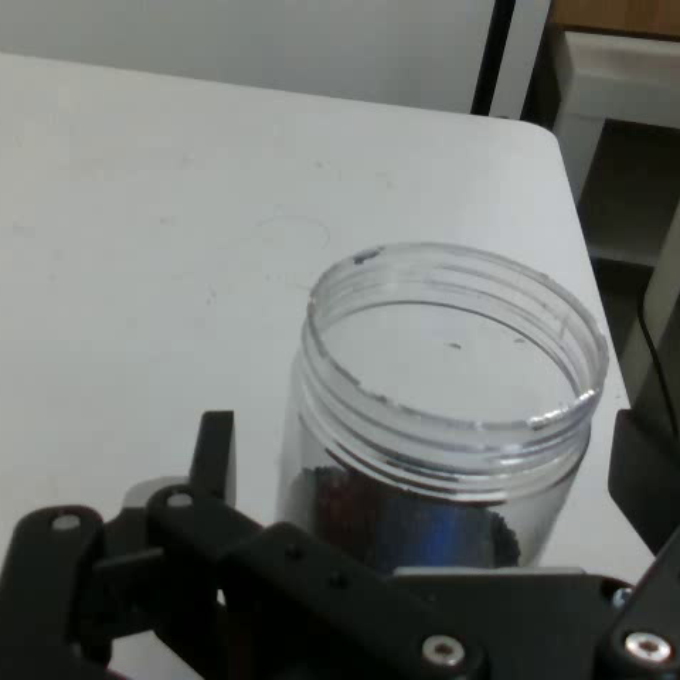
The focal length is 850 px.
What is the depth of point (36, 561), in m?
0.122
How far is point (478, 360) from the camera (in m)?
0.192
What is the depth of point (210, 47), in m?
1.099
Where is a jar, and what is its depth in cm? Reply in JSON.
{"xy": [449, 369], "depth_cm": 19.2}
